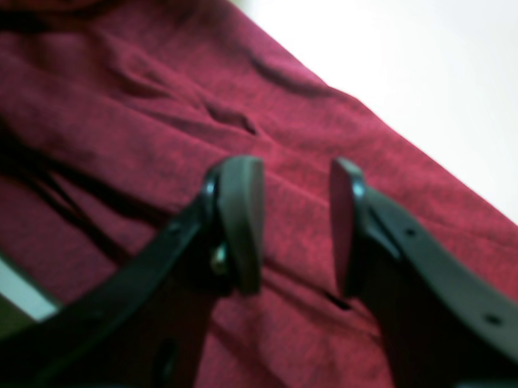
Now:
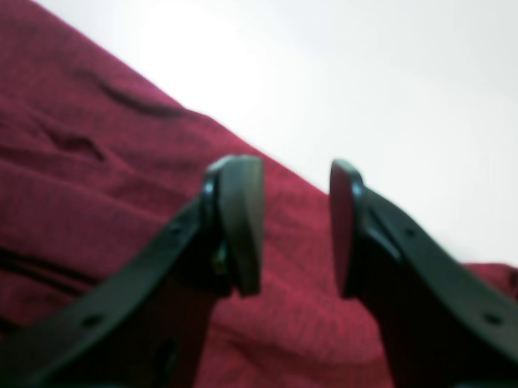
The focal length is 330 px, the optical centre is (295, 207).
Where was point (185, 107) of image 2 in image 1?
[333, 87]
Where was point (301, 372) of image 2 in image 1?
hidden
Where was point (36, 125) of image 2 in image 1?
[196, 97]
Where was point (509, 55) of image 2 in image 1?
out of view
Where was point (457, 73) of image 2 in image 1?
out of view
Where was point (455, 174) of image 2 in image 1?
out of view
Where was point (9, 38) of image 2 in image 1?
[172, 11]
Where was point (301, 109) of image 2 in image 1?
[448, 96]
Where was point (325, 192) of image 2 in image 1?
[470, 187]
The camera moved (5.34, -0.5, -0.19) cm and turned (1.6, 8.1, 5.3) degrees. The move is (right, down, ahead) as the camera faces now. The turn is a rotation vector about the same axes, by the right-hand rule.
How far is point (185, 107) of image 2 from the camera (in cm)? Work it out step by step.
Match in image 1: (333, 87)
Lens distortion: small
Without the rotation = (333, 87) rotated by (-1.6, -8.1, -5.3) degrees = (275, 97)
Parallax in x = 275 − 185 = 90 px
Pixels from centre = 275 − 295 = -20 px
Depth = (focal length × move right − pixels from centre × move ahead) / parallax = (330 × 5.34 − (-20) × (-0.19)) / 90 = (1762.2 − 3.8) / 90 = 1758.4 / 90 = 19.5 cm
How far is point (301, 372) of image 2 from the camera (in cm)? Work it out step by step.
Match in image 1: hidden, so can't triangulate
Depth by eye ≈ 17.6 cm
